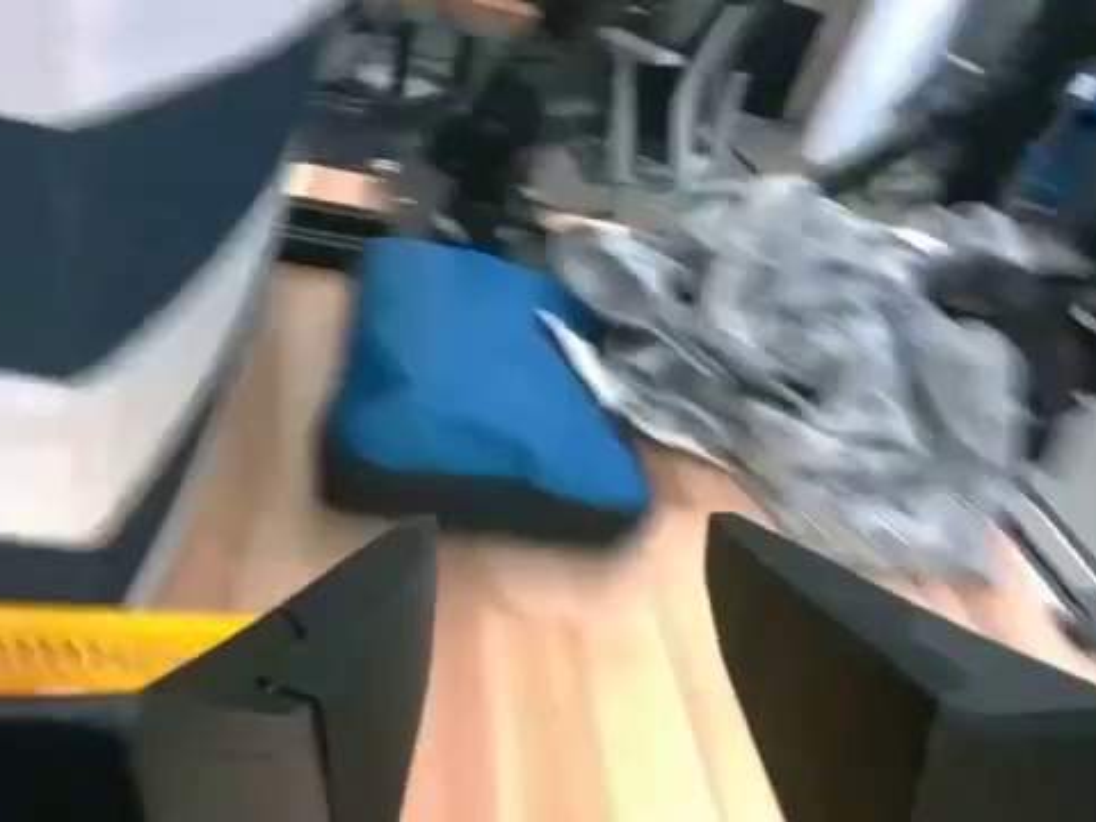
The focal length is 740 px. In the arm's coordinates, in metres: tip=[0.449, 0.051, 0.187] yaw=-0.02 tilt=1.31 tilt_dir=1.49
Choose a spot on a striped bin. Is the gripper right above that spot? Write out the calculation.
Striped bin: at (7, 252)
Where the gripper would land: below the image
Gap right in the image ≈ -0.117 m
Gap up in the image ≈ 0.066 m
Image right, in the arm's axes = (cos(yaw), sin(yaw)) = (cos(-0.02), sin(-0.02)) = (1.000, -0.020)
Image up, in the arm's axes = (-sin(yaw), cos(yaw)) = (0.020, 1.000)
Move = gap right × image right + gap up × image up = -0.117 × (1.000, -0.020) + 0.066 × (0.020, 1.000) = (-0.116, 0.068) m
New position = tip + move = (0.449, 0.051) + (-0.116, 0.068) = (0.333, 0.119) m
Length of the move = √((-0.116)² + 0.068²) = 0.134 m
Lined up (within 0.02 m)? 0.134 ≥ 0.02, so no
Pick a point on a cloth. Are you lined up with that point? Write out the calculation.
Cloth: at (809, 343)
Where the gripper would land: below the image
Gap right in the image ≈ 0.203 m
Gap up in the image ≈ 0.328 m
Image right, in the arm's axes = (cos(yaw), sin(yaw)) = (cos(-0.02), sin(-0.02)) = (1.000, -0.020)
Image up, in the arm's axes = (-sin(yaw), cos(yaw)) = (0.020, 1.000)
Move = gap right × image right + gap up × image up = 0.203 × (1.000, -0.020) + 0.328 × (0.020, 1.000) = (0.210, 0.324) m
New position = tip + move = (0.449, 0.051) + (0.210, 0.324) = (0.659, 0.375) m
Length of the move = √(0.210² + 0.324²) = 0.386 m
Lined up (within 0.02 m)? 0.386 ≥ 0.02, so no
